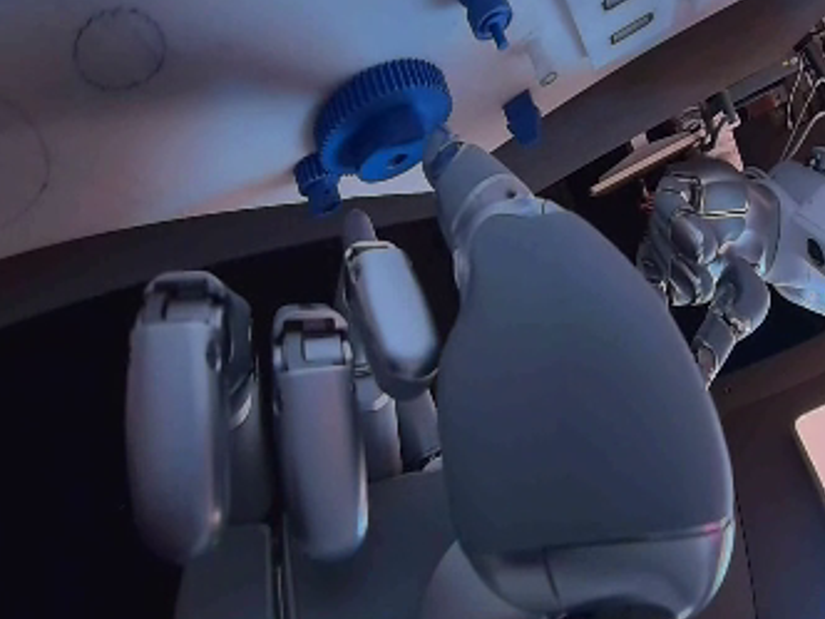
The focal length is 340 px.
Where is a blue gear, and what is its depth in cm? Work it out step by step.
Location: (376, 125)
Edge pixels: (320, 157), (445, 85)
Size in the image = √((445 - 320)² + (157 - 85)²) = 144 px
Physical size ≈ 5.5 cm
Depth = focal length · physical size / size in the image = 340 · 5.5 / 144 = 13.0 cm
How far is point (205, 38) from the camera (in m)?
0.062
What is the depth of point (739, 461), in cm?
161.1
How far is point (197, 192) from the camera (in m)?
0.118
